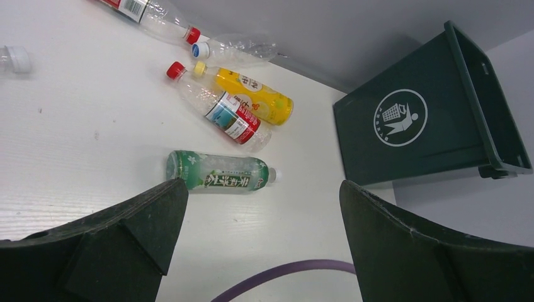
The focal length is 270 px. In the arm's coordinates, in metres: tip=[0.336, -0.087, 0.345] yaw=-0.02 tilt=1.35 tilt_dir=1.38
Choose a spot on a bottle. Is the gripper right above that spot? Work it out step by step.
Bottle: at (212, 100)
Where the gripper would land: (131, 236)
Offset right in the picture ≈ 0.080 m
Offset up in the picture ≈ 0.241 m
Picture right, in the arm's axes = (cos(yaw), sin(yaw)) = (cos(-0.02), sin(-0.02)) = (1.000, -0.020)
Picture up, in the arm's axes = (-sin(yaw), cos(yaw)) = (0.020, 1.000)
Move = offset right × picture right + offset up × picture up = 0.080 × (1.000, -0.020) + 0.241 × (0.020, 1.000) = (0.085, 0.239) m
Goal = tip + move = (0.336, -0.087) + (0.085, 0.239) = (0.421, 0.152) m
Length of the move = √(0.085² + 0.239²) = 0.254 m
Lined up (within 0.02 m)? 0.254 ≥ 0.02, so no
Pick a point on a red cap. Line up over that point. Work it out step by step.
Red cap: at (177, 68)
Where the gripper would land: (131, 236)
Offset right in the picture ≈ 0.010 m
Offset up in the picture ≈ 0.284 m
Picture right, in the arm's axes = (cos(yaw), sin(yaw)) = (cos(-0.02), sin(-0.02)) = (1.000, -0.020)
Picture up, in the arm's axes = (-sin(yaw), cos(yaw)) = (0.020, 1.000)
Move = offset right × picture right + offset up × picture up = 0.010 × (1.000, -0.020) + 0.284 × (0.020, 1.000) = (0.016, 0.284) m
Goal = tip + move = (0.336, -0.087) + (0.016, 0.284) = (0.352, 0.197) m
Length of the move = √(0.016² + 0.284²) = 0.284 m
Lined up already (within 0.02 m)? 0.284 ≥ 0.02, so no
